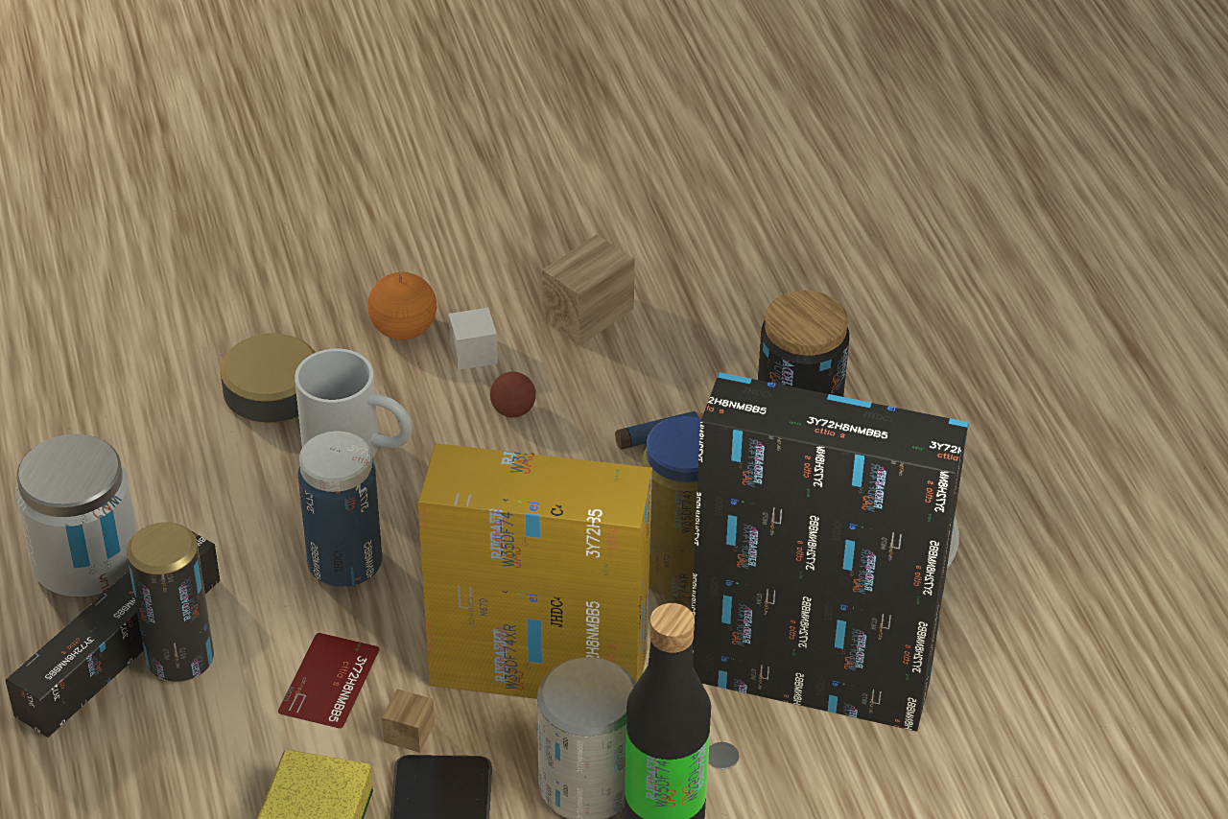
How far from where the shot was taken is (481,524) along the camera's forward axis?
6.100 feet

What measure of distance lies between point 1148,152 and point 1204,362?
29.8 cm

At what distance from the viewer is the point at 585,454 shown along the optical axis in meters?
2.184

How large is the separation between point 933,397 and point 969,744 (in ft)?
1.263

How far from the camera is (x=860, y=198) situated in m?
2.435

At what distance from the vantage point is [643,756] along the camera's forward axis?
1811 millimetres

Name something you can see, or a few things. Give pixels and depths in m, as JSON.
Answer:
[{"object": "can", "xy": [263, 377], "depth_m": 2.198}, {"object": "mug", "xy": [344, 399], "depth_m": 2.111}]

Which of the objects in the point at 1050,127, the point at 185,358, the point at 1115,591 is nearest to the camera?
the point at 1115,591

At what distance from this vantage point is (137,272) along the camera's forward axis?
234.7 centimetres

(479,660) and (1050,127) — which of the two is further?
(1050,127)

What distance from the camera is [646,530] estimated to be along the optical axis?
1889 mm

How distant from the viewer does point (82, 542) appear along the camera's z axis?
2012 mm

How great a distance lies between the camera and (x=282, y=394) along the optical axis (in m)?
2.185

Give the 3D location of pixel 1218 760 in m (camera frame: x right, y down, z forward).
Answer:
(0.463, 0.269, 1.954)

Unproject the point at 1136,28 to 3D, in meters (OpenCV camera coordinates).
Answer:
(0.539, -0.394, 2.637)

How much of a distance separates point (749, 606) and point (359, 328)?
544 mm

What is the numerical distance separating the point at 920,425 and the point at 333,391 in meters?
0.595

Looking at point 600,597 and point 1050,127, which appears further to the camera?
point 1050,127
